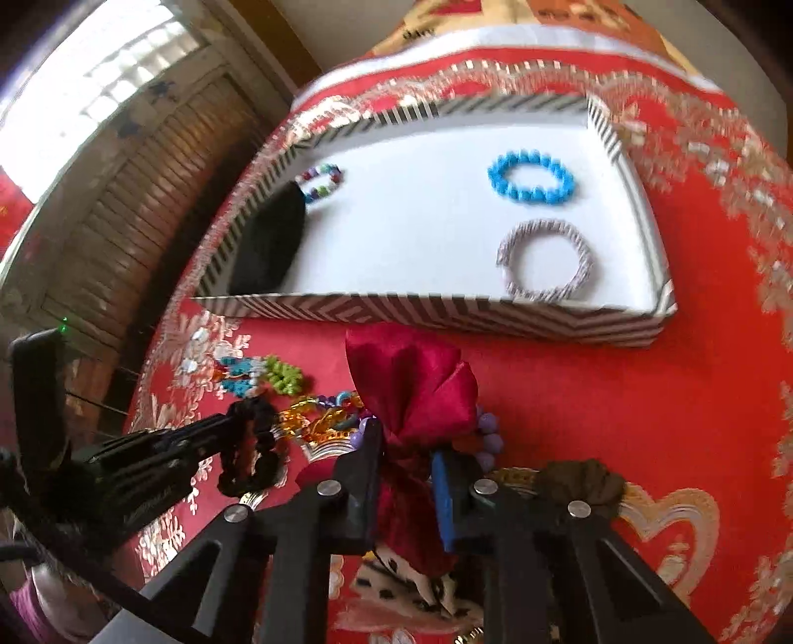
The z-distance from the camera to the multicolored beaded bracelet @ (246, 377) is 204 millimeters.
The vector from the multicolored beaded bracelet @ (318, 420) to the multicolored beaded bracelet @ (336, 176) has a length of 237 millimeters.
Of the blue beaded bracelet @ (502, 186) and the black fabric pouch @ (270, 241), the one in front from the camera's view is the blue beaded bracelet.
